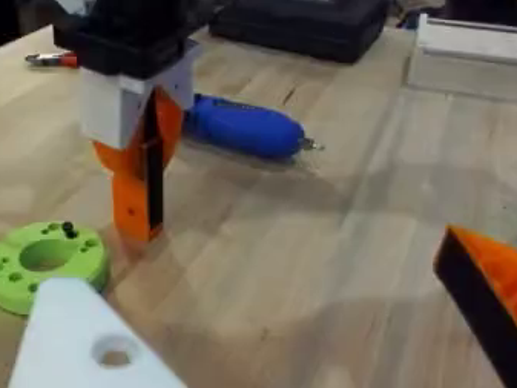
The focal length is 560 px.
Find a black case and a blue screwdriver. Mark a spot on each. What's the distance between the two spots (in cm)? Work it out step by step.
Black case: pixel (326, 25), depth ≈ 74.9 cm
Blue screwdriver: pixel (243, 128), depth ≈ 54.4 cm
Gap across the image ≈ 21.6 cm
Depth gap = 74.9 − 54.4 = 20.5 cm
Distance = √(gap across the image² + depth gap²) = √(21.6² + 20.5²) = 29.8 cm
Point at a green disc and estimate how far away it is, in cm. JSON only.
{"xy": [39, 255], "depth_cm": 41.9}
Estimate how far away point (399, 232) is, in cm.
46.8
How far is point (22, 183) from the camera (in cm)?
52.0
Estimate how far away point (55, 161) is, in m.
0.552
